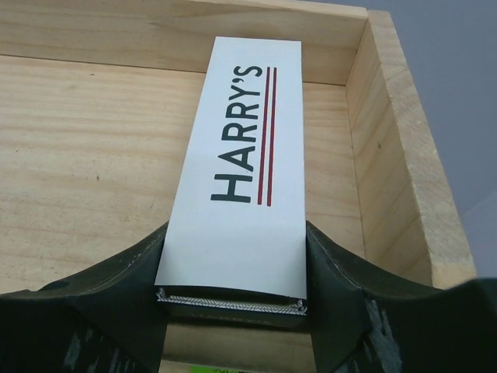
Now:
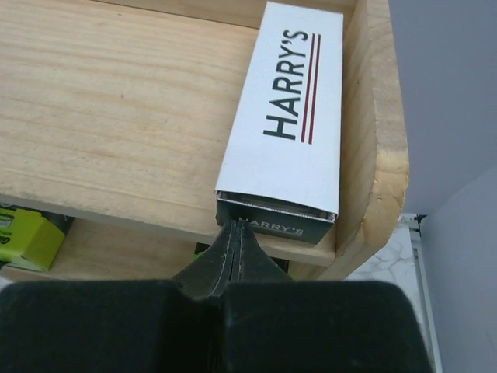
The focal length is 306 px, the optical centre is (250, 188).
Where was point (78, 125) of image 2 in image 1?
[44, 223]
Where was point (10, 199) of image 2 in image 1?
out of view
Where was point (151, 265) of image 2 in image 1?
hidden
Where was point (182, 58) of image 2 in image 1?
[167, 121]
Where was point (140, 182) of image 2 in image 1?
hidden
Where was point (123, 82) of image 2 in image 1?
[98, 159]
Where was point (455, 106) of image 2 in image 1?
[463, 127]
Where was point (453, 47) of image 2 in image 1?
[457, 70]
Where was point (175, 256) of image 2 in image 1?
hidden
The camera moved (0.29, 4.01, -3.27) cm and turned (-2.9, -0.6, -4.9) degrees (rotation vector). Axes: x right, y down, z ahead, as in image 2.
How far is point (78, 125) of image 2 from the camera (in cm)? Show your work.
Same point in image 1: (44, 223)
Lens distortion: small
Corrected for the turn = (44, 223) rotated by (2.9, 0.6, 4.9) degrees = (48, 190)
Parallax in y = 190 − 125 = 65 px
Pixels from centre = 190 − 188 = 2 px
Depth = (focal length × move down − pixels from centre × move ahead) ÷ parallax = (306 × 4.01 − 2 × (-3.27)) ÷ 65 = (1227.06 − (-6.54)) ÷ 65 = 1233.6 ÷ 65 = 19.0 cm
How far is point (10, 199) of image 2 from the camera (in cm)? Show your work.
Same point in image 1: out of view, so can't triangulate
Depth ≈ 16.5 cm
